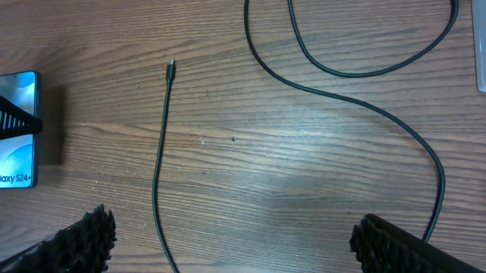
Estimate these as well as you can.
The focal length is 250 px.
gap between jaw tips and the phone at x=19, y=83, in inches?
15.6 inches

